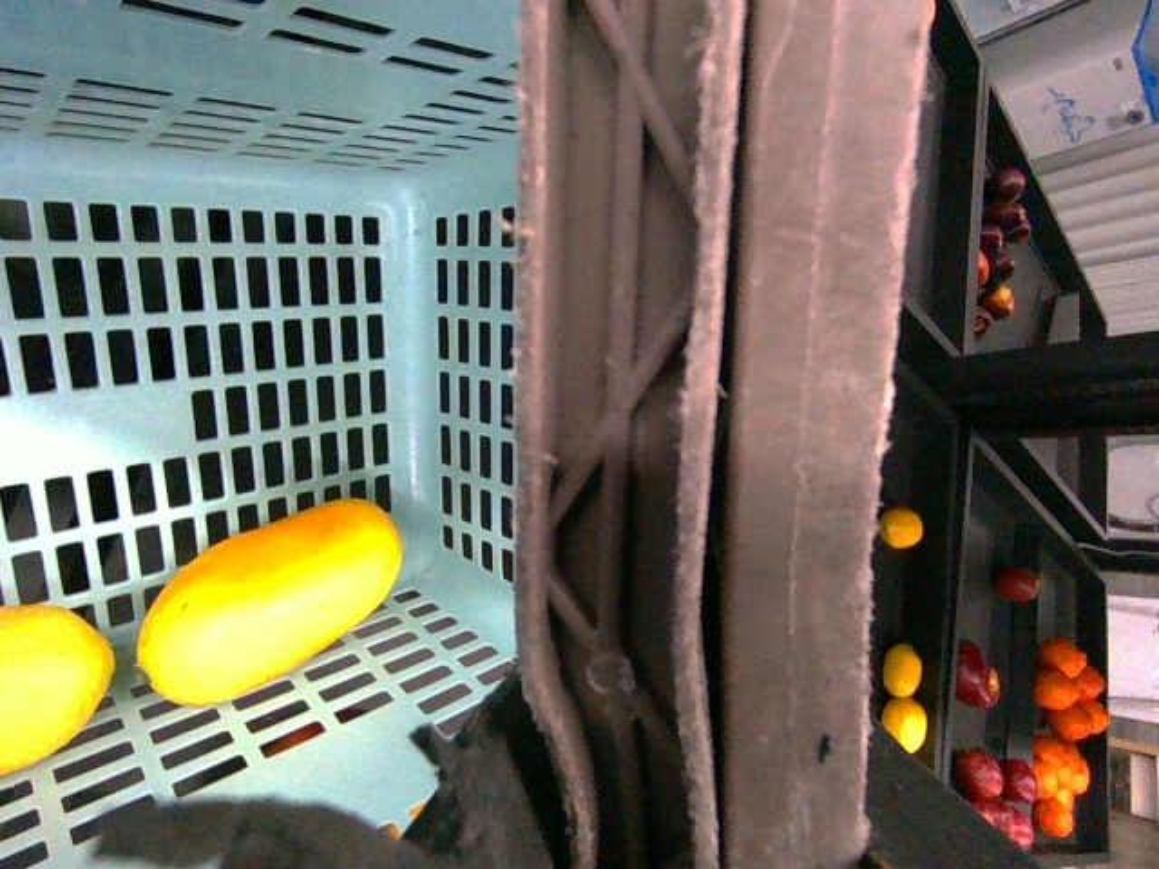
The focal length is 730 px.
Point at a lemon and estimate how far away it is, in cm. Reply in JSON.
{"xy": [40, 681], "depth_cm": 24.6}
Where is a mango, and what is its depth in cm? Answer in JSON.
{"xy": [272, 596], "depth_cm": 28.3}
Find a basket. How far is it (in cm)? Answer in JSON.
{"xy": [218, 109], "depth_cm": 22.1}
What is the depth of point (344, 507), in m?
0.324
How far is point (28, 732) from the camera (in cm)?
24.3
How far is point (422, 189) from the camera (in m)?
0.321
